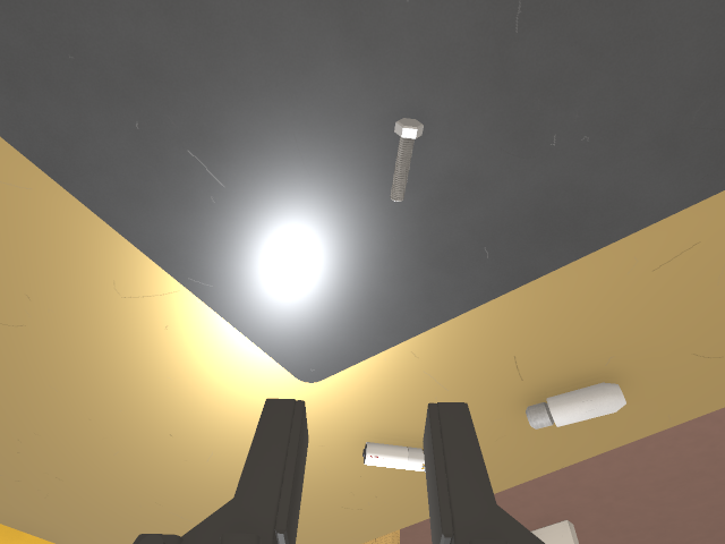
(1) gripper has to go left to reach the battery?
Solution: no
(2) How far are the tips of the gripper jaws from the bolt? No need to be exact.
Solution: Looks like 11 cm.
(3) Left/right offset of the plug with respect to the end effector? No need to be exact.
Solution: It's 12 cm right.
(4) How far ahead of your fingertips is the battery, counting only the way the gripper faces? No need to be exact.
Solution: It's 11 cm.
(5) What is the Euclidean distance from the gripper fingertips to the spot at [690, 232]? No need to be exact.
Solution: 18 cm.
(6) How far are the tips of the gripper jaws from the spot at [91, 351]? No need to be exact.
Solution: It's 23 cm.
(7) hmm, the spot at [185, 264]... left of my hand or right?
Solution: Looks like left.
